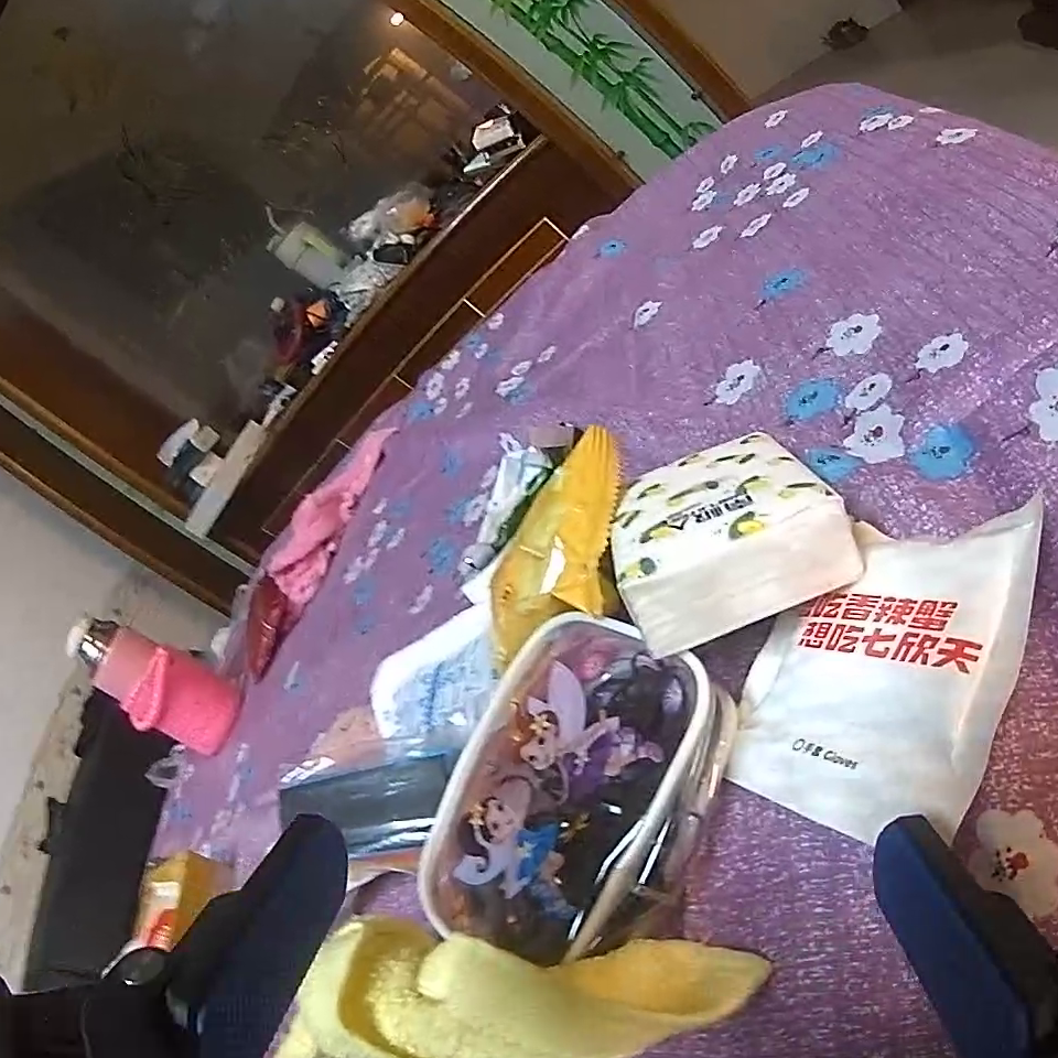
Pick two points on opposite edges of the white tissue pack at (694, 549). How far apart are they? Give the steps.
True size ≈ 5.3 cm
Edge pixels: (616, 582), (835, 492)
Size in pixels = sqrt((835 - 616)^2 + (582 - 492)^2) = 237 px
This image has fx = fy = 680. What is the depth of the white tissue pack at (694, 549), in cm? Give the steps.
Depth = focal length * true size / size in pixels = 680 * 5.3 / 237 = 15.2 cm
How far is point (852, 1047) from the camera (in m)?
0.106
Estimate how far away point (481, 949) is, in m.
0.133
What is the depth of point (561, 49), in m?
0.868
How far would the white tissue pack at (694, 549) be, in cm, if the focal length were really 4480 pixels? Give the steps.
Depth = focal length * true size / size in pixels = 4480 * 5.3 / 237 = 100.2 cm
